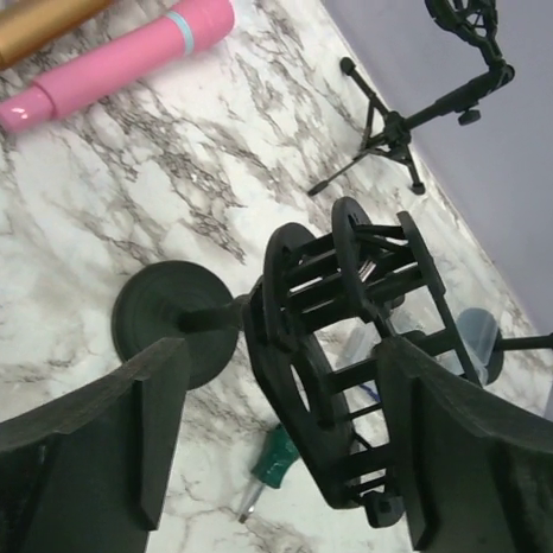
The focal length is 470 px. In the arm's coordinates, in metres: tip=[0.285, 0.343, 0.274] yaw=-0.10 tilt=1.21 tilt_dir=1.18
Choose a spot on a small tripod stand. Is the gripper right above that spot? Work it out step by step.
Small tripod stand: pixel (474, 20)
Spot straight below the gripper: (88, 379)
Error right in the image ≈ 0.262 m
Error up in the image ≈ 0.326 m
Image right, in the arm's axes = (cos(yaw), sin(yaw)) = (cos(-0.10), sin(-0.10)) = (0.995, -0.100)
Image up, in the arm's axes = (-sin(yaw), cos(yaw)) = (0.100, 0.995)
Move = error right × image right + error up × image up = 0.262 × (0.995, -0.100) + 0.326 × (0.100, 0.995) = (0.293, 0.298) m
Goal = tip + move = (0.285, 0.343) + (0.293, 0.298) = (0.578, 0.641) m
Length of the move = √(0.293² + 0.298²) = 0.418 m
Lined up (within 0.02 m)? 0.418 ≥ 0.02, so no
